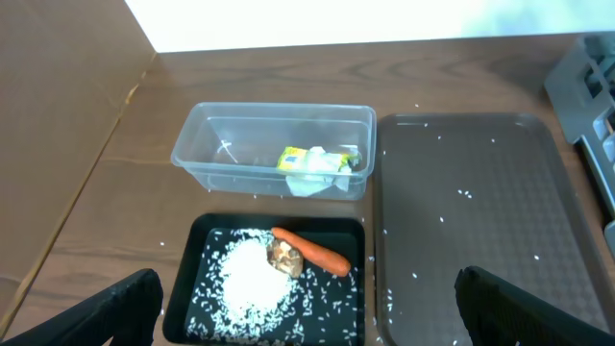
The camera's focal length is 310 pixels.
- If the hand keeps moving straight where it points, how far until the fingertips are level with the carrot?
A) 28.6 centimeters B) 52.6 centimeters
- A
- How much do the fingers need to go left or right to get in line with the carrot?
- Right by 1.4 centimeters.
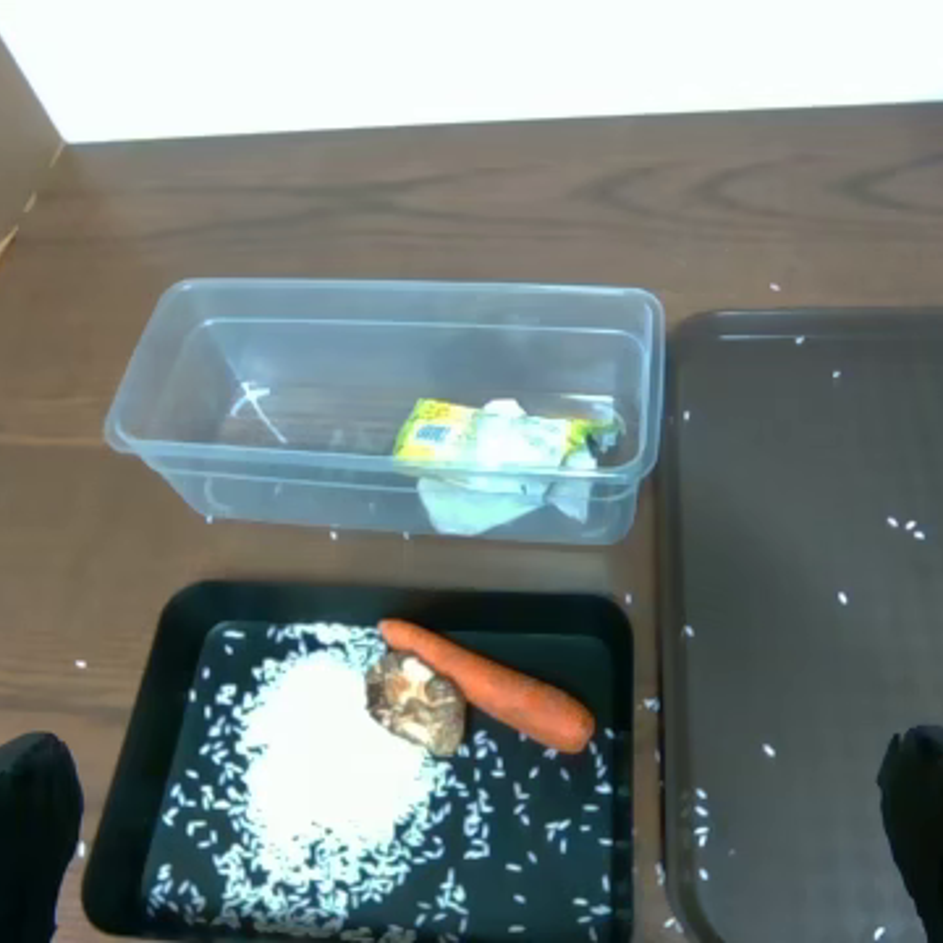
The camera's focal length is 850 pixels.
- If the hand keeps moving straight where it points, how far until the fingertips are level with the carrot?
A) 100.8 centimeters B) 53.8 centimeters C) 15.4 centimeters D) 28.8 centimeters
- D
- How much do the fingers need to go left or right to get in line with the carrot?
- Right by 1.1 centimeters.
